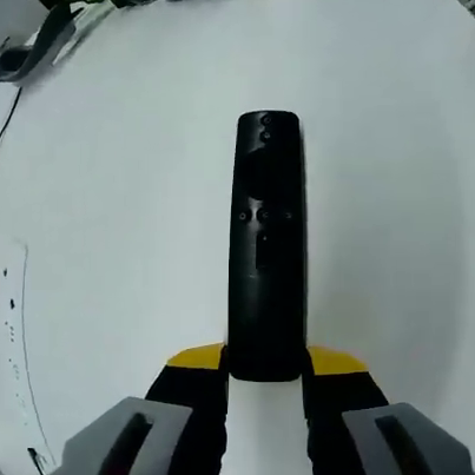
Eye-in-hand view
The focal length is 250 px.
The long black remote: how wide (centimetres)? 3.6
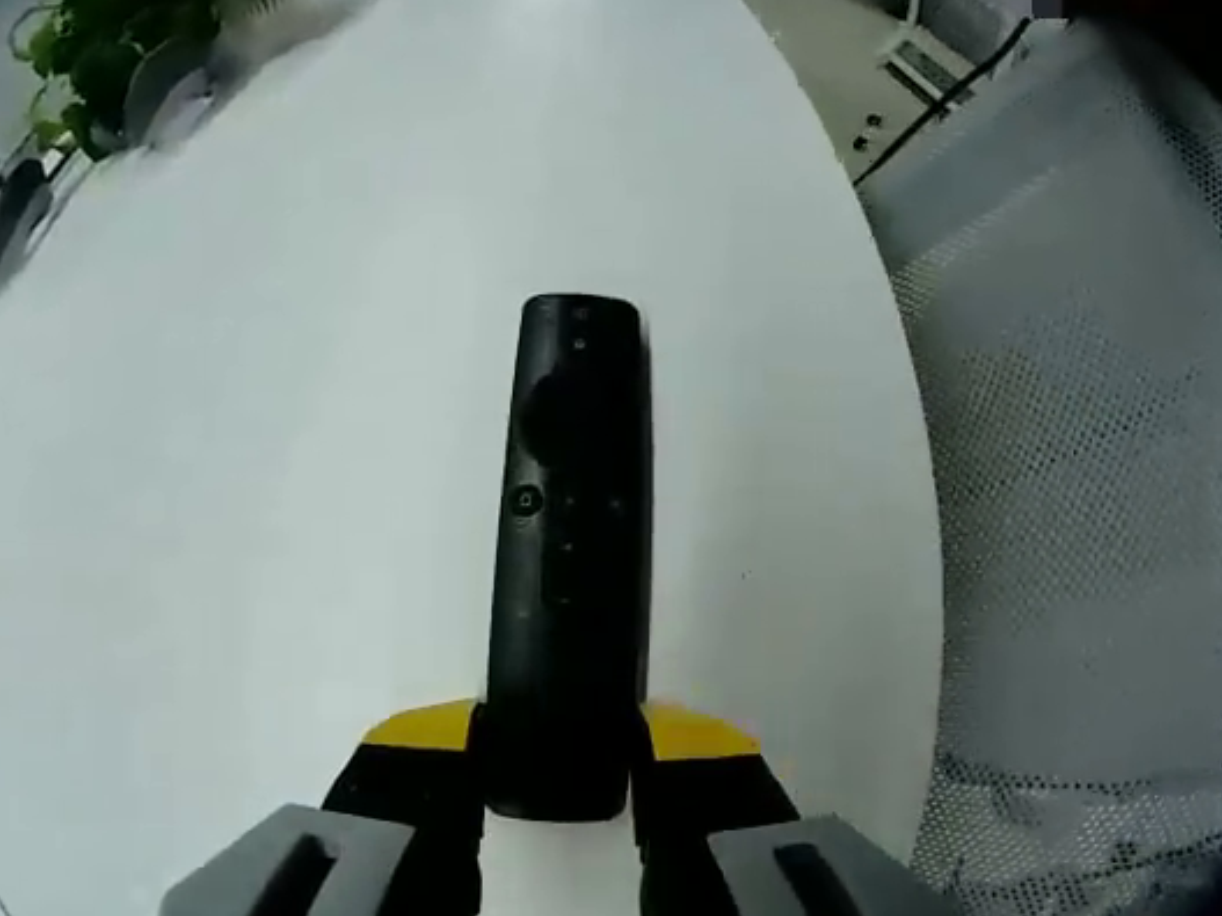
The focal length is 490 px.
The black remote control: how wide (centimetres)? 3.7
